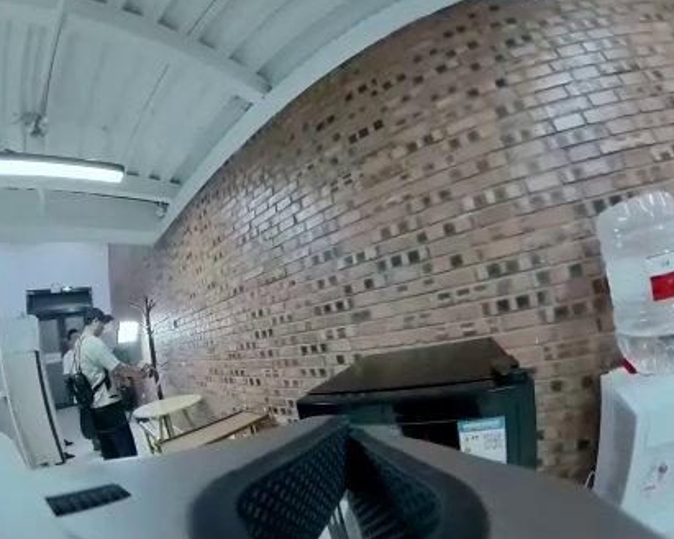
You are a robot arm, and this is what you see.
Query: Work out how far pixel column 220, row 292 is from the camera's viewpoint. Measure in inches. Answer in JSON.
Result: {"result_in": 68.5}
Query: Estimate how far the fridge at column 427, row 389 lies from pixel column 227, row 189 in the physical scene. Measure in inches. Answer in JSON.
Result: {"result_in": 72.8}
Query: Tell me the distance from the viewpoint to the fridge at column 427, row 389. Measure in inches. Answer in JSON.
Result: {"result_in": 13.4}
